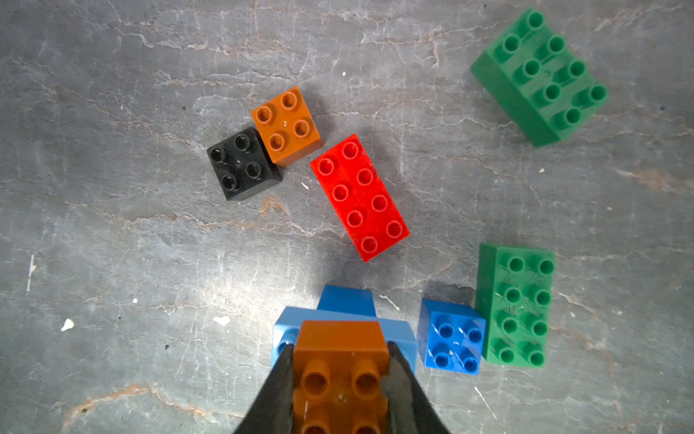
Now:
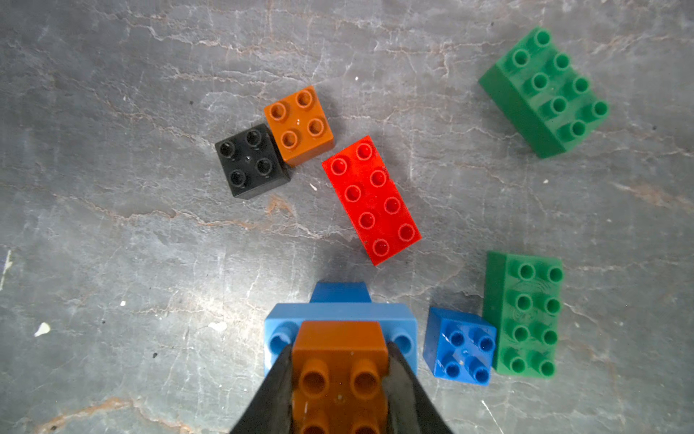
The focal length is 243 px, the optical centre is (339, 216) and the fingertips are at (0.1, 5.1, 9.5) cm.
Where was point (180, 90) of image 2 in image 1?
[173, 96]
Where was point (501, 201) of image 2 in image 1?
[494, 193]
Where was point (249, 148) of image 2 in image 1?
[239, 152]
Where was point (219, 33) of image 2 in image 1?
[206, 36]
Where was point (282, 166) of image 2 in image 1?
[272, 168]
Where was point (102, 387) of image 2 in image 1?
[122, 375]
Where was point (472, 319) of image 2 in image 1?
[462, 312]
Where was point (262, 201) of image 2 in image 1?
[256, 201]
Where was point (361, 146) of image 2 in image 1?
[347, 145]
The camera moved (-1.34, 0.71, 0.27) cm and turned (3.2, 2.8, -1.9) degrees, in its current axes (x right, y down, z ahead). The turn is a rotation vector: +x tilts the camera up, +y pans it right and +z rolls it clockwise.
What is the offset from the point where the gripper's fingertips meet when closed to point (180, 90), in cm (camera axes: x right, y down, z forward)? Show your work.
Match in image 1: (173, 96)
Lens distortion: small, but non-square pixels can throw off triangulation
Depth by eye ≈ 16.0 cm
Right of the camera ≈ -10.5 cm
Down from the camera ≈ -7.7 cm
From the fingertips = (right, down, depth) - fingertips = (-10.5, -7.7, 16.0) - (0.1, 5.1, 9.5) = (-10.6, -12.8, 6.5) cm
Between the fingers? no
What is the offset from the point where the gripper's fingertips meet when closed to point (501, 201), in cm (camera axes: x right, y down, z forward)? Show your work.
Match in image 1: (494, 193)
Lens distortion: small
Without the rotation = (494, 193) rotated by (-3.2, -2.8, 1.9) degrees = (478, 212)
Shift in x = 478 - 501 = -23 px
Pixels from centre = 478 - 339 = 139 px
Depth = (focal length * move right - pixels from centre * move ahead) / shift = (243 * (-1.34) - 139 * 0.27) / (-23) = (-325.62 - 37.53) / (-23) = -363.15 / (-23) = 15.8 cm
Right of the camera = (x - centre x) * depth / focal length = (501 - 339) * 15.8 / 243 = 10.5 cm
Down from the camera = (y - centre y) * depth / focal length = (201 - 216) * 15.8 / 243 = -1.0 cm
From the fingertips = (right, down, depth) - fingertips = (10.5, -1.0, 15.8) - (0.1, 5.1, 9.5) = (10.4, -6.1, 6.3) cm
Between the fingers? no
